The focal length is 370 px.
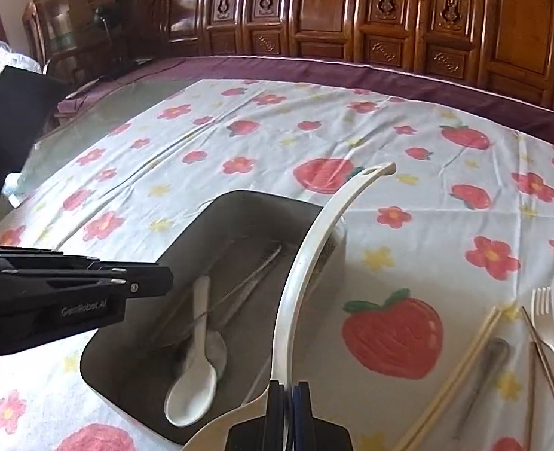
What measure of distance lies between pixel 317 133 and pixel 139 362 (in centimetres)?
39.2

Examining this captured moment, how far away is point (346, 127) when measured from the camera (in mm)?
529

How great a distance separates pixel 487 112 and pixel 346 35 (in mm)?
604

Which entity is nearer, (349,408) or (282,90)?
(349,408)

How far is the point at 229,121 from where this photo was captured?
23.19 inches

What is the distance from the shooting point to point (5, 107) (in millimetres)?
97

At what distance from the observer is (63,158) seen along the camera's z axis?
617mm

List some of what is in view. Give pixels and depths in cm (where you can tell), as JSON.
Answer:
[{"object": "ceramic spoon", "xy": [195, 378], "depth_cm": 22.5}, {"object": "long white curved ladle", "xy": [308, 271]}]

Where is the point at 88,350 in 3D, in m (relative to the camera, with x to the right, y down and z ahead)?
(-0.128, 0.077, 0.213)

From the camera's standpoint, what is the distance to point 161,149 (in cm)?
54.5

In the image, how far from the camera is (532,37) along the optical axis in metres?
0.847

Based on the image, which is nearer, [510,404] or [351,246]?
[510,404]

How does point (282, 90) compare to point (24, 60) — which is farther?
point (24, 60)

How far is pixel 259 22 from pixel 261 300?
1.404m

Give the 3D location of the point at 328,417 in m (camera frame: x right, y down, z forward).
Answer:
(0.034, 0.124, 0.215)

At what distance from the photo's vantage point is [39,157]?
66.2cm

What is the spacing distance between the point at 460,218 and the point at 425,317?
14.2 cm

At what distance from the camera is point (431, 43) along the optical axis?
1.055m
